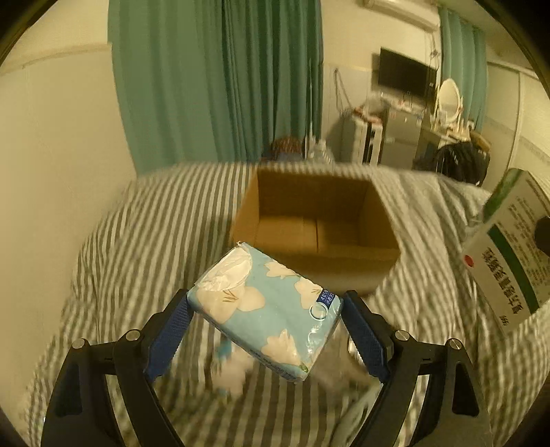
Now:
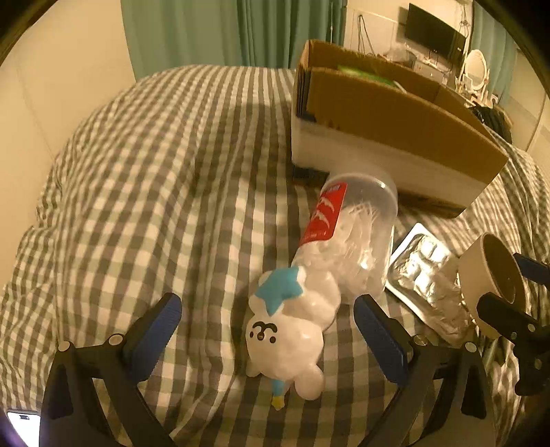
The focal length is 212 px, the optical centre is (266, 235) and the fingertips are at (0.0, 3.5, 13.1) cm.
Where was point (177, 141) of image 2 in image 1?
[171, 258]
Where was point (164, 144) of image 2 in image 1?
[164, 262]
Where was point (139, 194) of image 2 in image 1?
[153, 301]
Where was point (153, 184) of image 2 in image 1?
[160, 294]
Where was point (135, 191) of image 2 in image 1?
[151, 298]
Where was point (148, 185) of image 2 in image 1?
[157, 295]
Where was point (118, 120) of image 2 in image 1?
[130, 236]
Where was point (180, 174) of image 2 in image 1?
[174, 285]
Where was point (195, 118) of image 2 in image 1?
[182, 237]
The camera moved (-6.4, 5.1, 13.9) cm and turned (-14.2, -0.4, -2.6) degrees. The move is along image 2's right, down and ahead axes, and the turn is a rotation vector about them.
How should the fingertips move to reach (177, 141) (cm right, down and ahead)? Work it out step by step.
In image 1: (171, 258)
Lens distortion: too large to triangulate
Depth ≈ 19.7 cm
Right of the camera ≈ -9.6 cm
Down from the camera ≈ -10.0 cm
Offset = (right, down, depth) − fingertips = (-9.6, -10.0, 19.7) − (0.0, 3.5, 13.1) = (-9.6, -13.5, 6.6) cm
Is that point where the fingertips would close? no
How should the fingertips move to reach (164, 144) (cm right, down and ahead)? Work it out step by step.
In image 1: (164, 262)
Lens distortion: too large to triangulate
Depth ≈ 18.3 cm
Right of the camera ≈ -10.3 cm
Down from the camera ≈ -9.2 cm
Offset = (right, down, depth) − fingertips = (-10.3, -9.2, 18.3) − (0.0, 3.5, 13.1) = (-10.3, -12.7, 5.2) cm
Is that point where the fingertips would close? no
